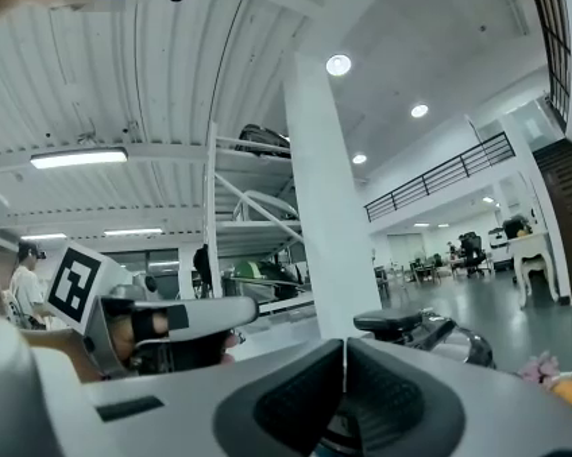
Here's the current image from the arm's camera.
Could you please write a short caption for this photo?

A wide-angle view past a gripper's dark jaws into a bright, high-ceilinged indoor space.

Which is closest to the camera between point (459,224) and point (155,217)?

Point (155,217).

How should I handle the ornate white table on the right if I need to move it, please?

Clear off anything on top first, then lift it by its frame rather than dragging it on its curved legs.

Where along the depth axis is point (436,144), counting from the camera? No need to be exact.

5.2 m.

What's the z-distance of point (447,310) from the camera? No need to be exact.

2.1 m.

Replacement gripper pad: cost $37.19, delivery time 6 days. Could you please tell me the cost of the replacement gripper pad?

The replacement gripper pad costs $37.19.

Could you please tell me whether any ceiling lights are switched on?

Yes, several are lit.

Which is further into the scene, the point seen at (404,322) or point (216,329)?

The point seen at (404,322).

